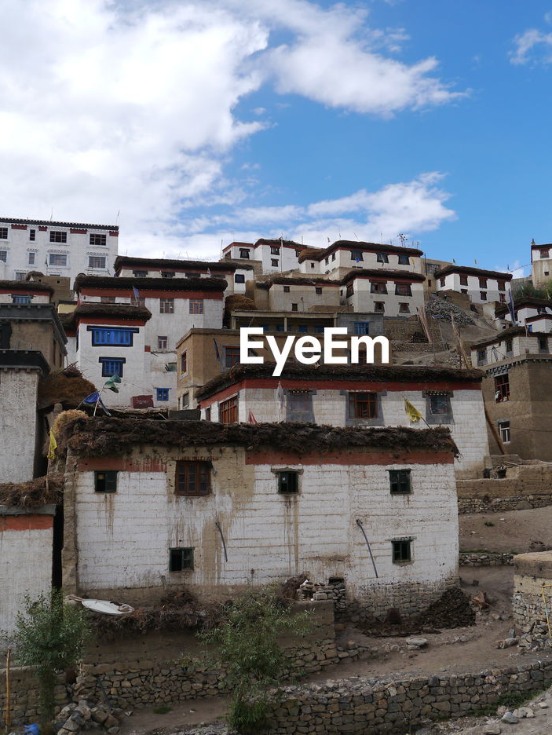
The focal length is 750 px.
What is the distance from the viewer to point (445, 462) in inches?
1107

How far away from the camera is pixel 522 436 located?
43829 mm

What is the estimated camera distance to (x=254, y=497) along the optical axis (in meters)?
25.5

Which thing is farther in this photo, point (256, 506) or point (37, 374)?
point (37, 374)

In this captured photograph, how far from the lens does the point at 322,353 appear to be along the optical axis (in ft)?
134

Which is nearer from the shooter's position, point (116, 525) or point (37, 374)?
point (116, 525)

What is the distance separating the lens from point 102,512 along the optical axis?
78.5 ft

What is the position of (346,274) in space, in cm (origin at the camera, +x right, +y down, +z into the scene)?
(735, -965, 7753)

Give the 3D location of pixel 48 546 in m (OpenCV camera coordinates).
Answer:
(-6.87, 5.39, 23.33)

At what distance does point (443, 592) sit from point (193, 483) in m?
9.84

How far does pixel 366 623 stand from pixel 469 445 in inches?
591

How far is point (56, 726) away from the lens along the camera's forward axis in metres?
20.1

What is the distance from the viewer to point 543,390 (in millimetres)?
43682

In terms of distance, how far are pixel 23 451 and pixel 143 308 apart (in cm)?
2207

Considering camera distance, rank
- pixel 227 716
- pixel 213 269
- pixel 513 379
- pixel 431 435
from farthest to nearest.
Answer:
pixel 213 269 > pixel 513 379 > pixel 431 435 > pixel 227 716

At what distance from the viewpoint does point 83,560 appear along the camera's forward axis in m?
23.5

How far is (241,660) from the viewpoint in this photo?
19.7m

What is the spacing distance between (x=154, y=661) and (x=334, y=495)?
8061 millimetres

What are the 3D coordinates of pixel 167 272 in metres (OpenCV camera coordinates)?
(-9.86, -8.66, 69.15)

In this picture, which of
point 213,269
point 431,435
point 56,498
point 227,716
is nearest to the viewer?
point 227,716

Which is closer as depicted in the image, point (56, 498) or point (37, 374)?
point (56, 498)

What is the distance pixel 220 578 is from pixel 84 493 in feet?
16.8

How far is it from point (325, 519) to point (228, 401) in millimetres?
11516
